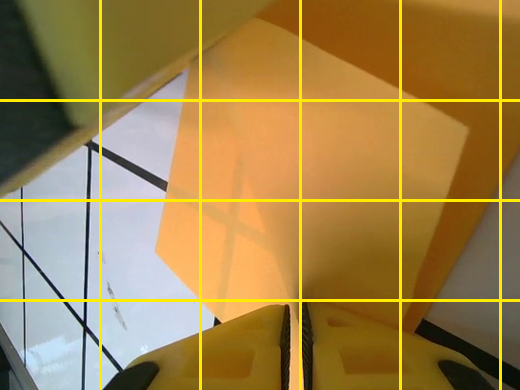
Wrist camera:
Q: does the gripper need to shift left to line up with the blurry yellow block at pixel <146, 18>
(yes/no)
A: yes
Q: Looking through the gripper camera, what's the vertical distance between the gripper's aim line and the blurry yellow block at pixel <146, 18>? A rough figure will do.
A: up by 71 mm
